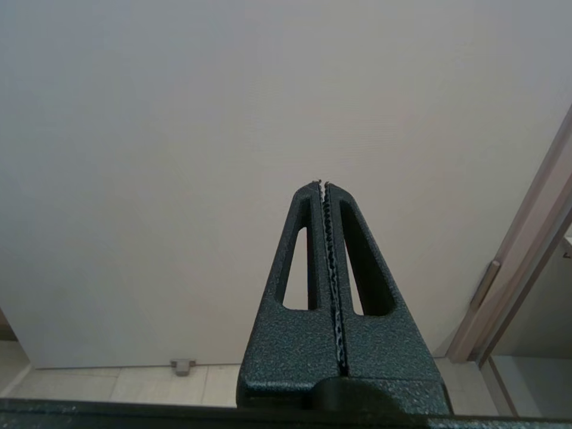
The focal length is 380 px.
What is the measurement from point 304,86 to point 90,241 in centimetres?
43.2

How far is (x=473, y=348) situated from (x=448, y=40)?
2.386 ft

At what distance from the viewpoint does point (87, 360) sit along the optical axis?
2.720 feet

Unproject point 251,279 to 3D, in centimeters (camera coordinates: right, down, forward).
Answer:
(-6.5, 11.9, 70.7)

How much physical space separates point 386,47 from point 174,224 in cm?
40.7

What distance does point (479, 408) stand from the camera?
2.818ft

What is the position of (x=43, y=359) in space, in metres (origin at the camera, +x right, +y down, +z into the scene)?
(-0.526, 0.315, 0.826)

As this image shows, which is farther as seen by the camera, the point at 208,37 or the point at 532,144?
the point at 532,144

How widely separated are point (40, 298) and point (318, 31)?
0.676 m

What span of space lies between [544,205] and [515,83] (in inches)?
9.18

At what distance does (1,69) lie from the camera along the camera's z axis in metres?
0.480

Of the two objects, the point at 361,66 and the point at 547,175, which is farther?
the point at 547,175

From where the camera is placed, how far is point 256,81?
496 mm

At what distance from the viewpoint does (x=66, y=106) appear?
509 mm

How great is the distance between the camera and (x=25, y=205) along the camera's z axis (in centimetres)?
59.5

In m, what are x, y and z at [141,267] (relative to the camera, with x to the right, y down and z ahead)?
(-0.255, 0.093, 0.676)

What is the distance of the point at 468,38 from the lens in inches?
18.56

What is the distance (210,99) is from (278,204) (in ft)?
0.626

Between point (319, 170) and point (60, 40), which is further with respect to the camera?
point (319, 170)

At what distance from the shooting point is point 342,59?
48.2 cm

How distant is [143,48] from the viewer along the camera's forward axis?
0.470 m
